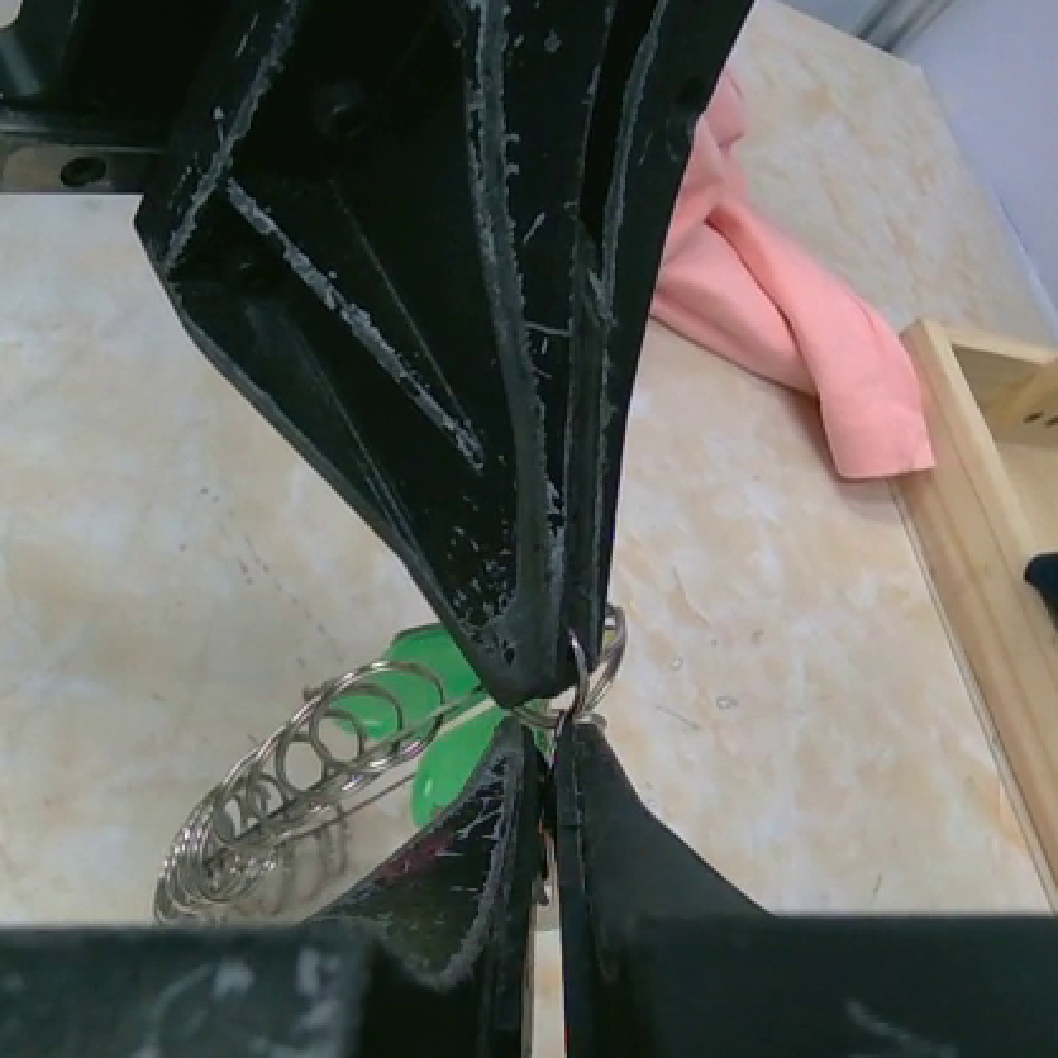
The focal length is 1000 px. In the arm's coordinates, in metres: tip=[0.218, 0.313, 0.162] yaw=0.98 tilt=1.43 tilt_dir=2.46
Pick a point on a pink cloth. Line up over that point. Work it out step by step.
Pink cloth: at (745, 289)
Where the gripper would land: (264, 932)
Error right in the picture ≈ 0.161 m
Error up in the picture ≈ 0.300 m
Picture right, in the arm's axes = (cos(yaw), sin(yaw)) = (cos(0.98), sin(0.98)) = (0.557, 0.830)
Picture up, in the arm's axes = (-sin(yaw), cos(yaw)) = (-0.830, 0.557)
Move = error right * picture right + error up * picture up = 0.161 * (0.557, 0.830) + 0.300 * (-0.830, 0.557) = (-0.159, 0.301) m
Target = tip + move = (0.218, 0.313) + (-0.159, 0.301) = (0.059, 0.614) m
Distance to move = sqrt((-0.159)^2 + 0.301^2) = 0.340 m
Lined up to begin with (within 0.02 m)? 0.340 >= 0.02, so no
